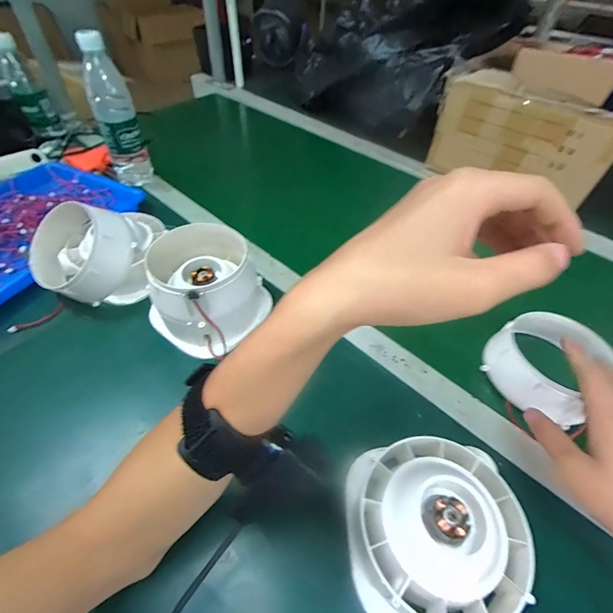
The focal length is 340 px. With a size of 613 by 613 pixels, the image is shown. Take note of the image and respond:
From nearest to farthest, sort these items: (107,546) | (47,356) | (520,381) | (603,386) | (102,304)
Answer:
(107,546), (603,386), (520,381), (47,356), (102,304)

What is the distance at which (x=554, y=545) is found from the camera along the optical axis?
32.9cm

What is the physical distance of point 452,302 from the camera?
0.515ft

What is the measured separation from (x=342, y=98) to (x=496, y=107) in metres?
0.38

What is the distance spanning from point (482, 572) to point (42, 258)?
573 mm

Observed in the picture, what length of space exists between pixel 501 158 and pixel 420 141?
0.17m

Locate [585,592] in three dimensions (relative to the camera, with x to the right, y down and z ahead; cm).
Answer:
(25.0, 25.7, 30.1)

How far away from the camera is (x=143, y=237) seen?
0.46 m

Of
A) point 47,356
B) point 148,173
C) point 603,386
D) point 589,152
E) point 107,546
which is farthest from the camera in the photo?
point 148,173

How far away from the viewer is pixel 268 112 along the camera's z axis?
971 millimetres

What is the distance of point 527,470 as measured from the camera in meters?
0.31

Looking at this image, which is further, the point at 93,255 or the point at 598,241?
the point at 598,241

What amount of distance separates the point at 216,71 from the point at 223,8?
0.17 metres

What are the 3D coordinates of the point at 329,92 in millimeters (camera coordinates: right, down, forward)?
(56, -520, 815)

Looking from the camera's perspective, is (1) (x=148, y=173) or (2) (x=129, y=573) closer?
(2) (x=129, y=573)

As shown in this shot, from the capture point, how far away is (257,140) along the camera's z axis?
109.0cm

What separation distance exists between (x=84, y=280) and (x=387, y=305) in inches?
15.45

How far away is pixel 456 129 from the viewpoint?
2.022ft

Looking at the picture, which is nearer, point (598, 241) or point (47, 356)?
point (47, 356)

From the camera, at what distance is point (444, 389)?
1.269 ft

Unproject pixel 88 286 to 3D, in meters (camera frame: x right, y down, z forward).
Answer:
(-0.269, -0.025, 0.415)

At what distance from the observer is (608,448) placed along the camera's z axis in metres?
0.23

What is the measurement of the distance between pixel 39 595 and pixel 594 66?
0.96 meters
